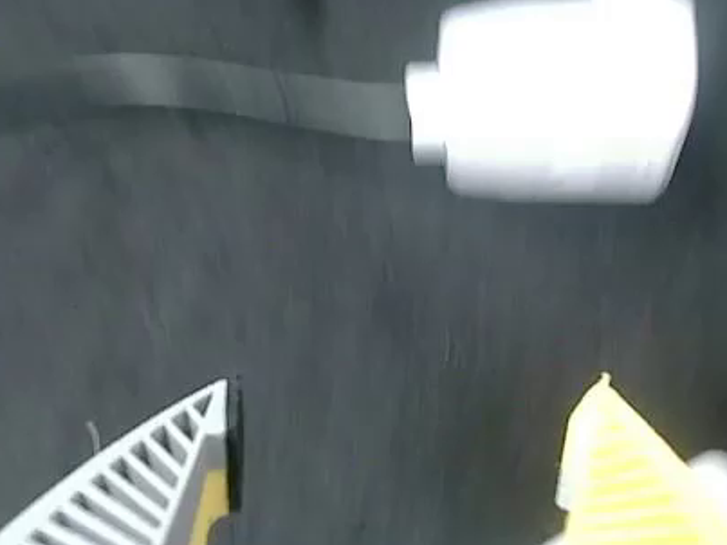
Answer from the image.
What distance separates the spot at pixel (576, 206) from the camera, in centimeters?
Estimated at 20 cm.
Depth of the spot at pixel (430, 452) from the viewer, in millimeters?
It's about 187 mm away.
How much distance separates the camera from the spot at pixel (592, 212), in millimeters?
I'd estimate 199 mm.
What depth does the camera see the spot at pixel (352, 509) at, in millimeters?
186 mm, roughly.
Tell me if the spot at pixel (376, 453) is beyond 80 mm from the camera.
Yes.
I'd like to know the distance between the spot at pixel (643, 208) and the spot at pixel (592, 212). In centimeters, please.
My estimate is 1 cm.
